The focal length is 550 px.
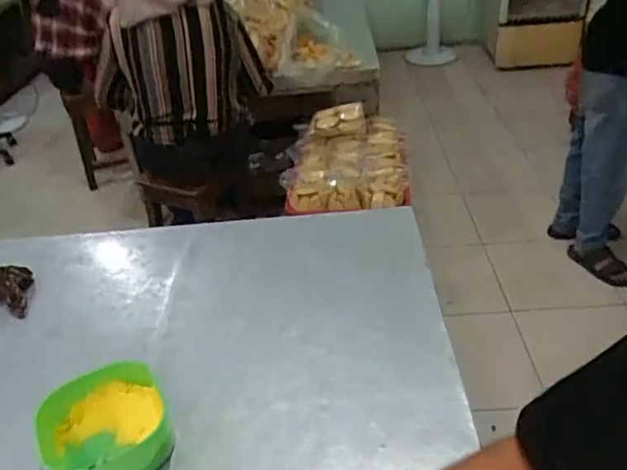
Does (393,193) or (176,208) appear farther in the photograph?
(176,208)

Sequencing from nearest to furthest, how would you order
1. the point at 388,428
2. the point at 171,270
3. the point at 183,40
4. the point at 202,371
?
the point at 388,428
the point at 202,371
the point at 171,270
the point at 183,40

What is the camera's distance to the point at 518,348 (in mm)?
1819

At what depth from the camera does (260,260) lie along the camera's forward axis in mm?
884

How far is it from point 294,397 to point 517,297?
1404mm

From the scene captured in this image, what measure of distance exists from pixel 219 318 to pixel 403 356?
0.266 meters

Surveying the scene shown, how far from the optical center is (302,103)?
6.510 feet

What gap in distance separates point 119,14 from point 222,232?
3.337 feet

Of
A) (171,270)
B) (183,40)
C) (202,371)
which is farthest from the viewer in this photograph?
(183,40)

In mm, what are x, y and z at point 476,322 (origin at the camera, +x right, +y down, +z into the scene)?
(555, 297, 1860)

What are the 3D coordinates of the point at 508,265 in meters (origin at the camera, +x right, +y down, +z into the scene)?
(0.699, 0.108, 1.957)

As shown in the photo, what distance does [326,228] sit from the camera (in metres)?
0.931

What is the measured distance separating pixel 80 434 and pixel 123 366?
8.6cm

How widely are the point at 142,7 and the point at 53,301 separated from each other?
107.0 cm

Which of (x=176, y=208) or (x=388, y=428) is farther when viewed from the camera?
(x=176, y=208)

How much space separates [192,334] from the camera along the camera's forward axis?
757mm

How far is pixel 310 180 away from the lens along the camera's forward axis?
178.1 cm

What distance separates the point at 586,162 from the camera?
186.5 centimetres

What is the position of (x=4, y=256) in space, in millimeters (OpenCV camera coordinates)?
(-518, 37, 924)

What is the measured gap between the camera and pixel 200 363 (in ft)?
2.324

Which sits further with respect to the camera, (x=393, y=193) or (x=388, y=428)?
(x=393, y=193)

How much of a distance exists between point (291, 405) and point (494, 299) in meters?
1.381

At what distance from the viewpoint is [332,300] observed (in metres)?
0.805
